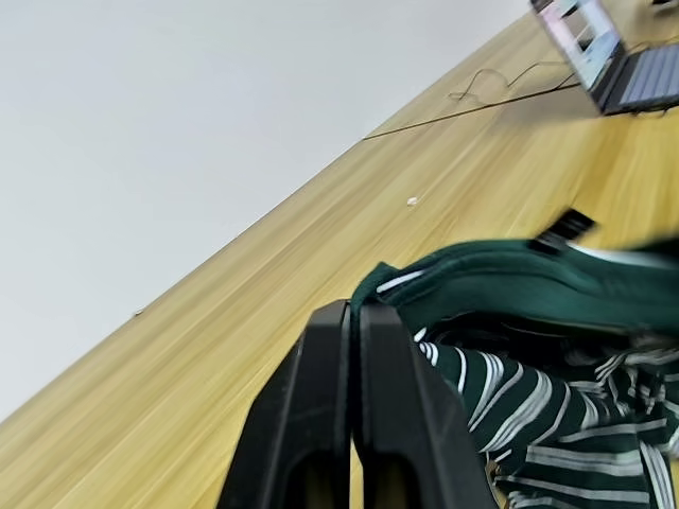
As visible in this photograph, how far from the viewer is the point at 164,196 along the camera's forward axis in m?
0.685

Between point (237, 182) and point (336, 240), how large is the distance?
34.6 cm

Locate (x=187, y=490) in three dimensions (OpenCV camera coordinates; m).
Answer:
(-0.155, 0.210, 0.313)

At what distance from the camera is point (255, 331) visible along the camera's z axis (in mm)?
472

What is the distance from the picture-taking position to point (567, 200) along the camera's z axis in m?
0.394

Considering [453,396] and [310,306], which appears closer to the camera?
[453,396]

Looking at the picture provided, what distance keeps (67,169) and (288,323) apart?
0.507 metres

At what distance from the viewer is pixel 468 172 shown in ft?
1.842

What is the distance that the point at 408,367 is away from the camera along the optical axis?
64mm

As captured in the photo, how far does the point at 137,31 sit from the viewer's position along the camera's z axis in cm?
60.9

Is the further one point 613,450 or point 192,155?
point 192,155

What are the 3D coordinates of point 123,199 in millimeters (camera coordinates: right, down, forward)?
(-441, -150, 639)

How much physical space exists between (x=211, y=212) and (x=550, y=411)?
74.1cm

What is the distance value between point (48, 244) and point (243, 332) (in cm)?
41.7

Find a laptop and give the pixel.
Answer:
[622,58]

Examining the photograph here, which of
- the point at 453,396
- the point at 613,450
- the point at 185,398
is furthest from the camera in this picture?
the point at 185,398

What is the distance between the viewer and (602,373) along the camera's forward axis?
21.6 cm

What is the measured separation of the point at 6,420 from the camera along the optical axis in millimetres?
569
